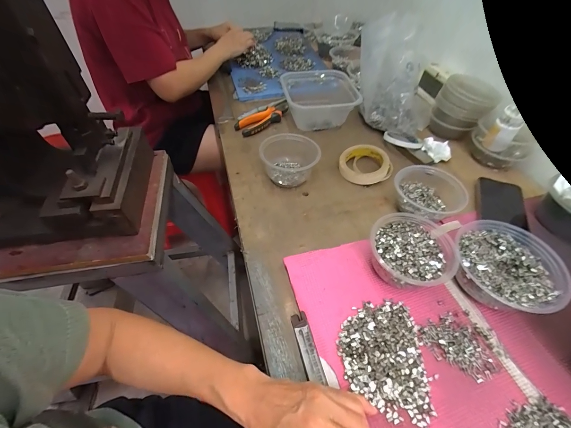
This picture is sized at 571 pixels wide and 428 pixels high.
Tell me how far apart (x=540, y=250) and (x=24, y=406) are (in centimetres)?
59.7

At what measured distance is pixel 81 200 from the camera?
43.4 cm

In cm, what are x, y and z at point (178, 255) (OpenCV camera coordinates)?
(-41.8, 16.4, 105.5)

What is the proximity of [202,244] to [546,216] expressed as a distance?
95.3cm

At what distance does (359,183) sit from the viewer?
1.778ft

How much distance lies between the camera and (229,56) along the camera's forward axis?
84.5 cm

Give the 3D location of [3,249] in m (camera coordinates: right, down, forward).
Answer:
(-0.487, 0.061, 0.463)

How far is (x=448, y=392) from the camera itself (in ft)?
1.035

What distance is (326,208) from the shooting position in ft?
1.646

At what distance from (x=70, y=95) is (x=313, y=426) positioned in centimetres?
51.2

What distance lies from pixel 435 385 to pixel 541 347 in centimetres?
15.8

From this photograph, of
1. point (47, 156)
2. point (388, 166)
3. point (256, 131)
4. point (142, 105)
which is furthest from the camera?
point (142, 105)

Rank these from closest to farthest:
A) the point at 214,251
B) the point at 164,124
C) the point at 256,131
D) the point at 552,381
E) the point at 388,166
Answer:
the point at 552,381 < the point at 388,166 < the point at 256,131 < the point at 164,124 < the point at 214,251

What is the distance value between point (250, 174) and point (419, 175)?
1.167 feet

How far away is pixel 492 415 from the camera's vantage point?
0.302 m

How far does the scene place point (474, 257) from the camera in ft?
1.210

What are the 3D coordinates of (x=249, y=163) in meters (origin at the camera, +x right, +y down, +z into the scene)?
(-0.078, -0.110, 0.585)

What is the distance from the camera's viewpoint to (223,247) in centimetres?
100.6

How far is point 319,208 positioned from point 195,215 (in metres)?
0.467

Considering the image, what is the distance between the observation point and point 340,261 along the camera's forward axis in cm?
42.1

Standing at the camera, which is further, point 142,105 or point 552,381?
point 142,105

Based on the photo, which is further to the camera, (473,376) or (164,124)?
(164,124)

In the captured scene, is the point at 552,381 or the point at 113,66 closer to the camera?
the point at 552,381
